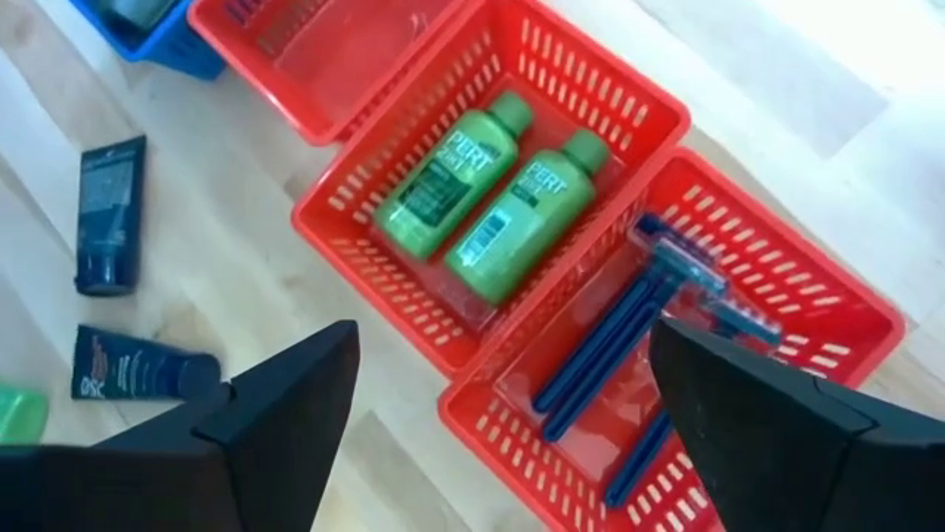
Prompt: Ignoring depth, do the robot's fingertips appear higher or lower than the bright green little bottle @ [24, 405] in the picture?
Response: higher

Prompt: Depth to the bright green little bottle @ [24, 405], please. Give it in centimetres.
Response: 28.5

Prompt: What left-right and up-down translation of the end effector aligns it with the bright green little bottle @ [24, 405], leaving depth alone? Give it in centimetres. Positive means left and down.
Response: [27.8, 12.2]

